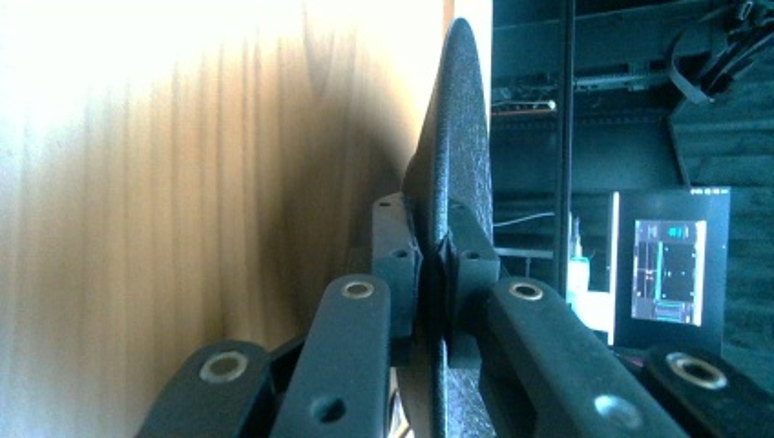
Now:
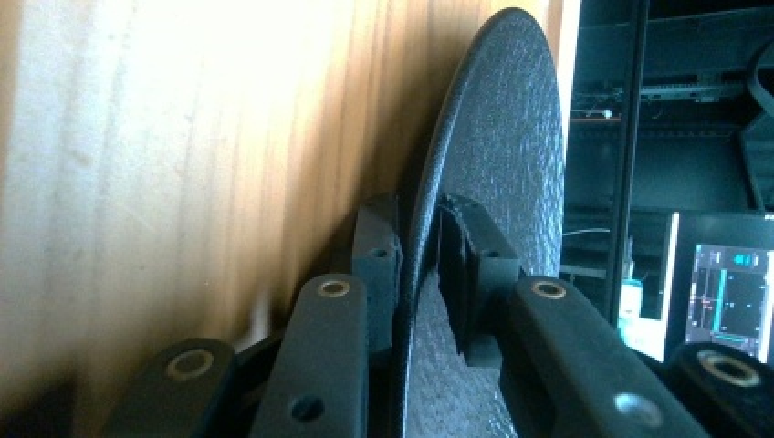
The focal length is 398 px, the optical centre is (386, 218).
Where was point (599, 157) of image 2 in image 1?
[546, 146]
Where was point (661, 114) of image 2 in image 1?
[600, 102]
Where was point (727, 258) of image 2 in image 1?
[662, 231]
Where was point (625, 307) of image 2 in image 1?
[573, 282]
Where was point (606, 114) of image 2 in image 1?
[551, 104]
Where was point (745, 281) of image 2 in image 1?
[679, 252]
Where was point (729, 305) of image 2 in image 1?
[667, 274]
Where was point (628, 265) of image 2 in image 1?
[575, 243]
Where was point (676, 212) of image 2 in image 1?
[616, 192]
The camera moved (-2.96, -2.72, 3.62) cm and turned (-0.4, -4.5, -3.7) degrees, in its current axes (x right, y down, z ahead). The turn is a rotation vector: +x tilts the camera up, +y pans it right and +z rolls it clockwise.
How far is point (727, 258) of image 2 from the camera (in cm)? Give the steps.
Same point in image 1: (662, 231)
Lens distortion: small
Without the rotation = (662, 231) rotated by (0.4, 4.5, 3.7) degrees = (709, 249)
Shift in x = 709 − 727 = -18 px
Pixels from centre = 709 − 386 = 323 px
Depth = (focal length × move right − pixels from centre × move ahead) / shift = (398 × (-2.96) − 323 × 3.62) / (-18) = (-1178.08 − 1169.26) / (-18) = -2347.34 / (-18) = 130.4 cm
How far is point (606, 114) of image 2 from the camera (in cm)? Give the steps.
Same point in image 1: (551, 104)
Lens distortion: small
Without the rotation = (551, 104) rotated by (0.4, 4.5, 3.7) degrees = (597, 109)
Shift in x = 597 − 606 = -9 px, too small to triangulate
Estimated depth ≈ 170.8 cm
